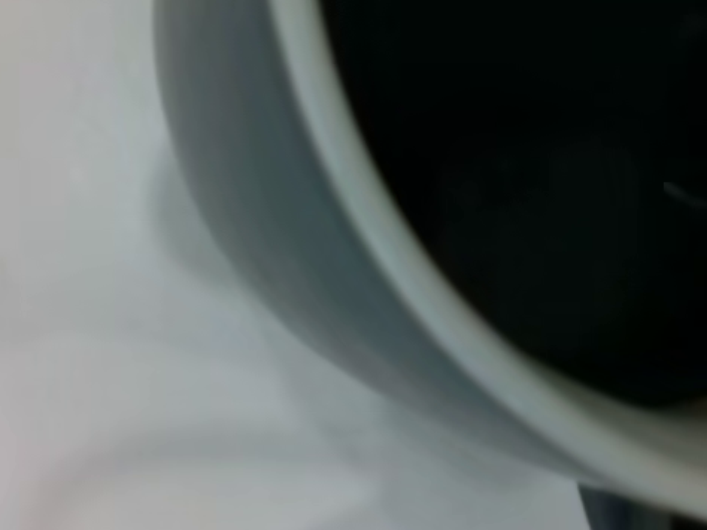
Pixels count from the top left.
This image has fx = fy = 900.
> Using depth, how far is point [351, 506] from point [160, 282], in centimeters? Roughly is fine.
5 centimeters
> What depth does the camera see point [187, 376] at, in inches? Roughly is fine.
6 inches
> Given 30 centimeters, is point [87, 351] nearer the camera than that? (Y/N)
Y
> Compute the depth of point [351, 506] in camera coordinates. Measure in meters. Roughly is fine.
0.16 meters
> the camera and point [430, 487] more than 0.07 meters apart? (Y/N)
Y
